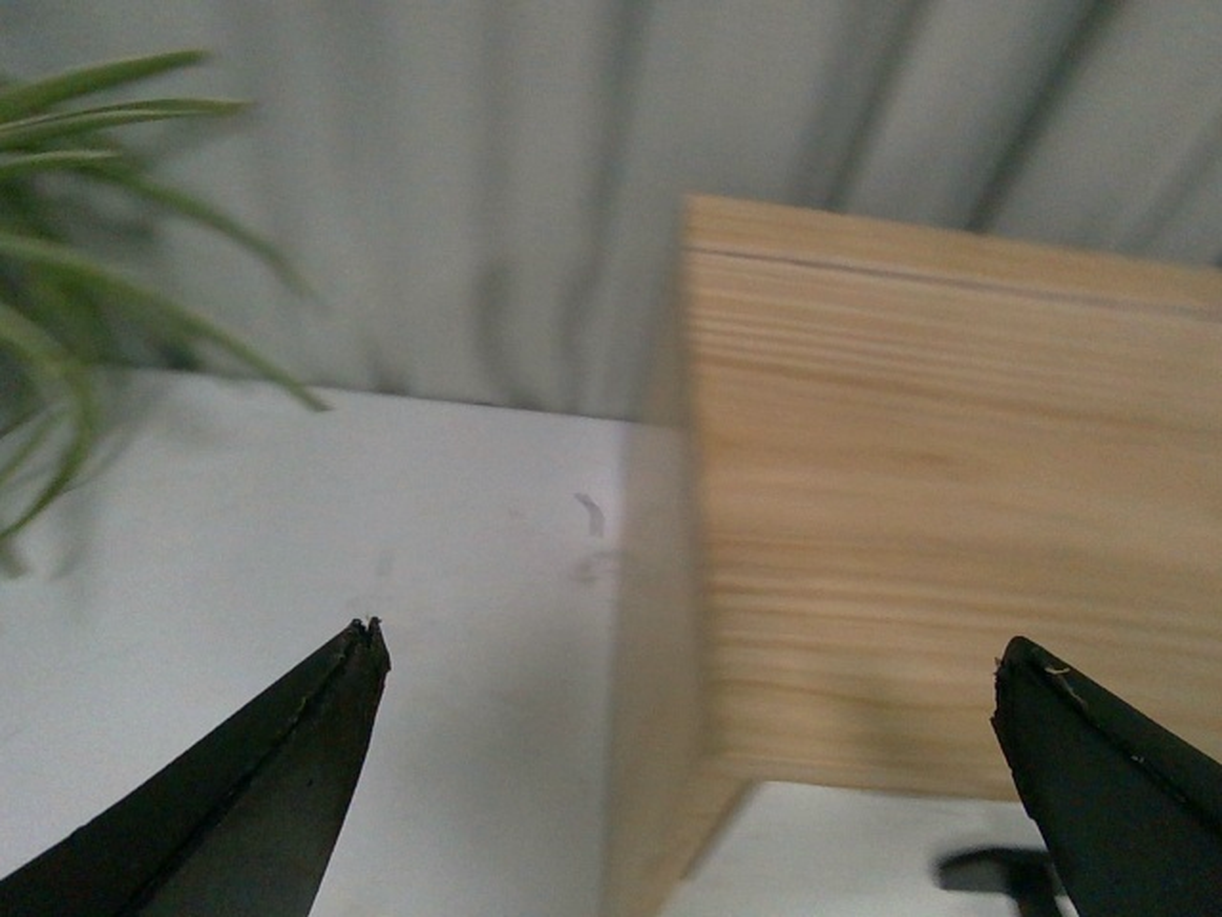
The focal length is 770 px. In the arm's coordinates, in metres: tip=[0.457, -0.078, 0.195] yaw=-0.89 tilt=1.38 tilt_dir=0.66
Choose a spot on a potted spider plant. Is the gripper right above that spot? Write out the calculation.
Potted spider plant: pixel (83, 153)
Where the gripper would land: (609, 833)
Offset right in the picture ≈ -0.262 m
Offset up in the picture ≈ 0.317 m
Picture right, in the arm's axes = (cos(yaw), sin(yaw)) = (cos(-0.89), sin(-0.89)) = (0.629, -0.777)
Picture up, in the arm's axes = (-sin(yaw), cos(yaw)) = (0.777, 0.629)
Move = offset right · picture right + offset up · picture up = -0.262 · (0.629, -0.777) + 0.317 · (0.777, 0.629) = (0.082, 0.403) m
Goal = tip + move = (0.457, -0.078) + (0.082, 0.403) = (0.539, 0.325) m
Length of the move = √(0.082² + 0.403²) = 0.411 m
Lined up (within 0.02 m)? 0.411 ≥ 0.02, so no
